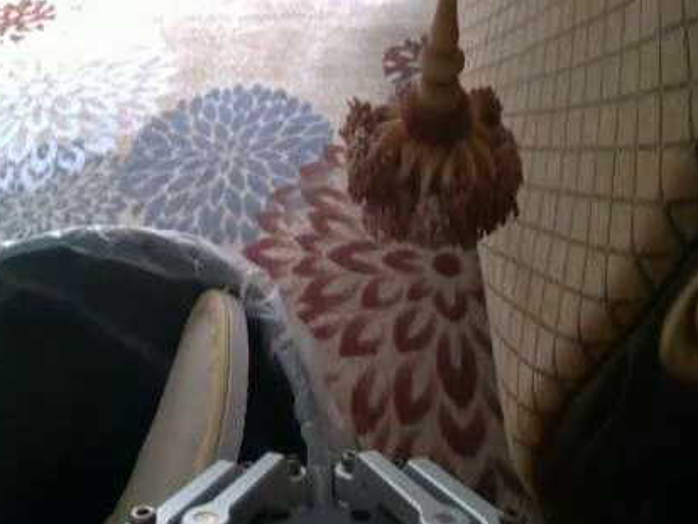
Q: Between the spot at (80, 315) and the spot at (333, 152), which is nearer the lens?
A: the spot at (80, 315)
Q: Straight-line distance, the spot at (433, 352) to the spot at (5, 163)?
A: 769 millimeters
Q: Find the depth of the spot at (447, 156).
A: 284 millimeters
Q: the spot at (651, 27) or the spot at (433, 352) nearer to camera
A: the spot at (651, 27)
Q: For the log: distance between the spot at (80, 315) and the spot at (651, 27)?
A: 368 millimeters
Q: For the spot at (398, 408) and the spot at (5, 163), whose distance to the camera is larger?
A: the spot at (5, 163)
